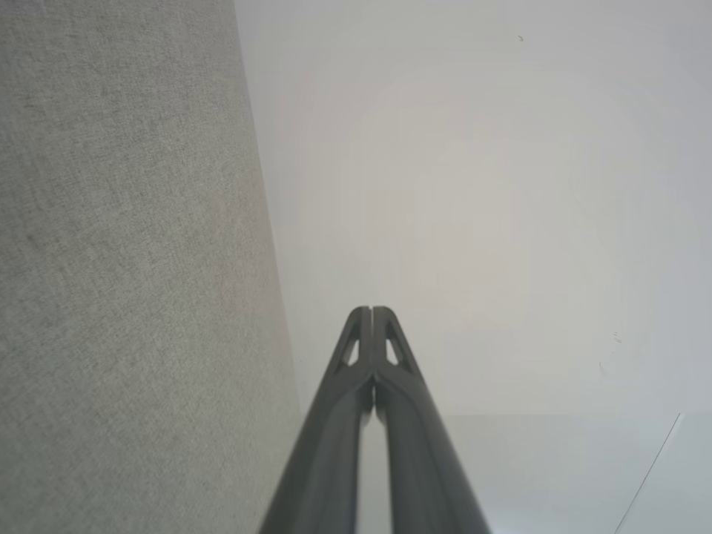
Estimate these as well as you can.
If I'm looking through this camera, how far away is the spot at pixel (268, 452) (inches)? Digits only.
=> 16.2
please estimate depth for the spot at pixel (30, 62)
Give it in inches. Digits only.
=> 5.7
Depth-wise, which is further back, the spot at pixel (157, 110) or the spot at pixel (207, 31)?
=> spot at pixel (207, 31)
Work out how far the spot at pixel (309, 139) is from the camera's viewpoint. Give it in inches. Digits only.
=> 23.6
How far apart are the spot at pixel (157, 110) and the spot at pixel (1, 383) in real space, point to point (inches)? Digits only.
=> 6.4
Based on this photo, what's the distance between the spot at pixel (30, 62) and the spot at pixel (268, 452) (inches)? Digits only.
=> 15.5
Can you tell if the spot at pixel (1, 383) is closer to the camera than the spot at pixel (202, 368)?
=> yep
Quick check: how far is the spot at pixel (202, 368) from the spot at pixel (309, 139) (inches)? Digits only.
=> 17.1
